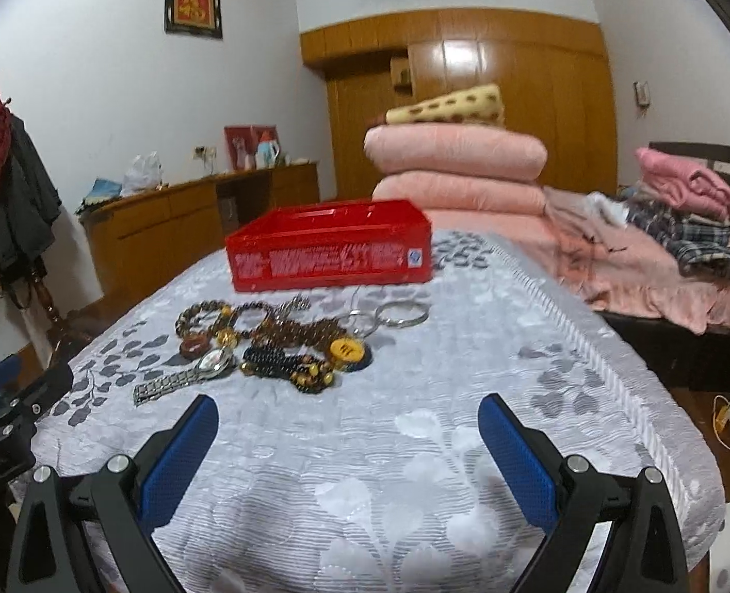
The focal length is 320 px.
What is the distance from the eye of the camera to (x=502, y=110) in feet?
3.097

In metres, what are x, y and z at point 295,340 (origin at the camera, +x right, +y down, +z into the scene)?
(-0.057, 0.036, 0.254)

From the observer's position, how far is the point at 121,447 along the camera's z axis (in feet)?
0.471

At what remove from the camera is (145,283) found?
4.608 feet

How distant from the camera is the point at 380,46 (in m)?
2.763

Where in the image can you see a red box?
[329,257]

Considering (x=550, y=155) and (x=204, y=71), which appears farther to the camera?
(x=550, y=155)

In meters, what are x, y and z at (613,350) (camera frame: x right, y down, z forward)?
(0.210, 0.042, 0.203)

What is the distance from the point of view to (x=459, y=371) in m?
0.211

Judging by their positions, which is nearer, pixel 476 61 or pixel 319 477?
pixel 319 477

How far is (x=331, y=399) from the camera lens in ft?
0.643

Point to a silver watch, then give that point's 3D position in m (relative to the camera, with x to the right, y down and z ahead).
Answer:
(188, 375), at (-0.139, 0.062, 0.217)

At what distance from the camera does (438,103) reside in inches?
38.30

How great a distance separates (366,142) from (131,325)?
1.011m

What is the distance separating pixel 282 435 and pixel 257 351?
0.083 m

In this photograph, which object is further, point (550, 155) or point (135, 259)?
point (550, 155)

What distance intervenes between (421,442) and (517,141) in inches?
41.88

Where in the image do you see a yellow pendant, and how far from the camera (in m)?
(345, 352), 0.233 m

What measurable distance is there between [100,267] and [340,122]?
11.316 feet

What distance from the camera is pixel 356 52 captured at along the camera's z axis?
2.904m

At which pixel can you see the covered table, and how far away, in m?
(451, 437), 0.156 m
